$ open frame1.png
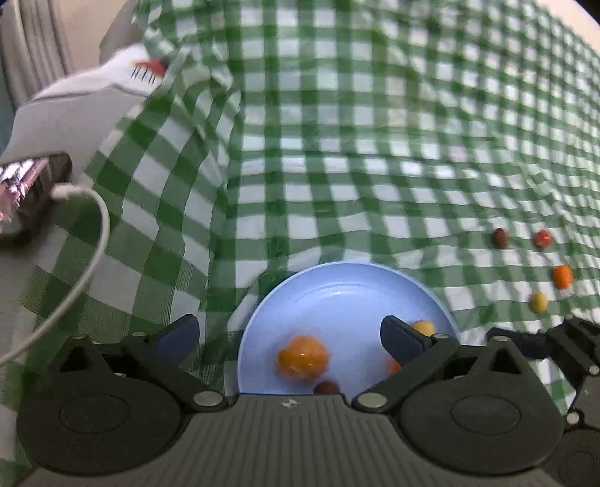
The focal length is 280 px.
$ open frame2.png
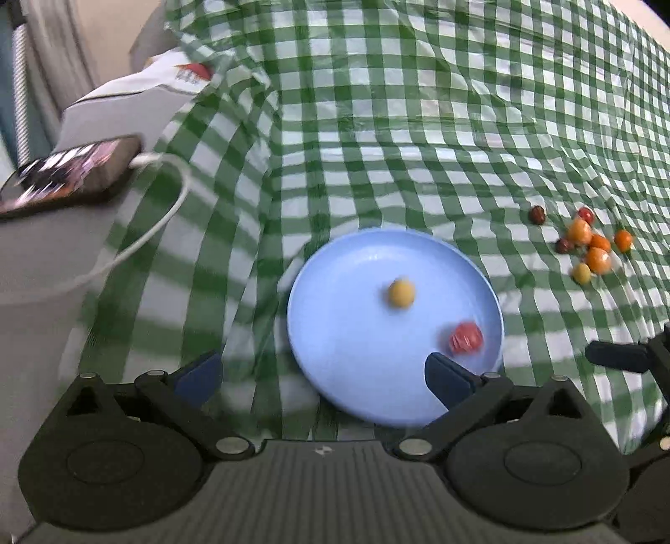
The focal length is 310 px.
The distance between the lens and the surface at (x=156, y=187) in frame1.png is 226 millimeters.
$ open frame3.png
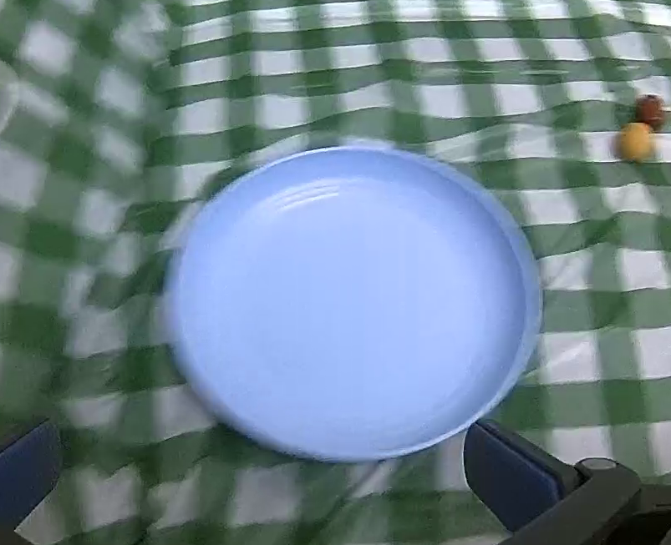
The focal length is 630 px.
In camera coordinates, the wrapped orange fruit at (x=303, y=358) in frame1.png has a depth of 199 millimeters.
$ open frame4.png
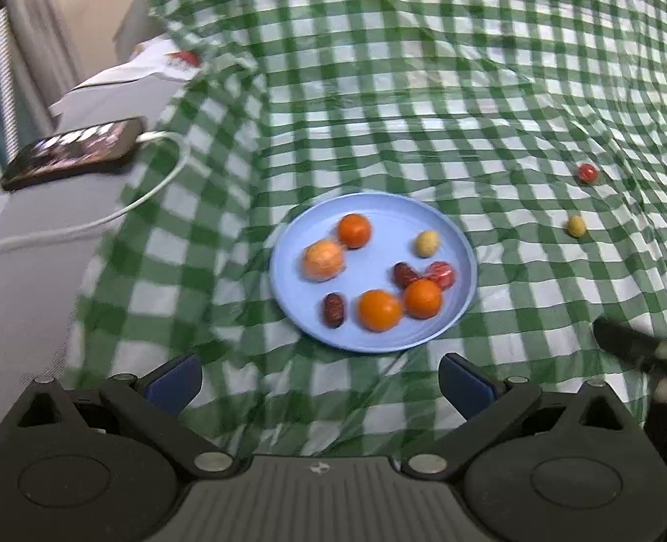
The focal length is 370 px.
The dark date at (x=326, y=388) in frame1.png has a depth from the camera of 205 millimeters.
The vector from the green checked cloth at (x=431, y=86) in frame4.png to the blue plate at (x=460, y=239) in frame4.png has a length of 364 millimeters.
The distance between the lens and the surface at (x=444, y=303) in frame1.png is 267 millimeters.
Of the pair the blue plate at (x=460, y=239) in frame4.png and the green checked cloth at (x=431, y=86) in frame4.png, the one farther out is the green checked cloth.
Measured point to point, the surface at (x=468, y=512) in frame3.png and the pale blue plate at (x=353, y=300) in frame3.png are 135 millimeters apart.
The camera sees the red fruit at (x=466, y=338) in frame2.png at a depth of 254 millimeters.
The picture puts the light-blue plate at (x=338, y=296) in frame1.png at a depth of 258 millimeters.
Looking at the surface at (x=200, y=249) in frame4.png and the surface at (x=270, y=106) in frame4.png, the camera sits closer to the surface at (x=200, y=249) in frame4.png.
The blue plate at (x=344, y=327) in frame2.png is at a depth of 279 millimeters.
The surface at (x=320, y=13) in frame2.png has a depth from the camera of 382 millimeters.
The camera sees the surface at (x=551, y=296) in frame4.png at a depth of 337 millimeters.
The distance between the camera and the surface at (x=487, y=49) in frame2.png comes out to 415 millimeters.
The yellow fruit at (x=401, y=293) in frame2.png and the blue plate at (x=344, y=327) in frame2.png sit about 61 millimeters from each other.
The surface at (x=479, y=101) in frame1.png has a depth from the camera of 412 millimeters.
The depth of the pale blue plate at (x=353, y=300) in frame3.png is 353 millimeters.
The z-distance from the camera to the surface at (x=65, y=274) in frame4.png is 202 millimeters.
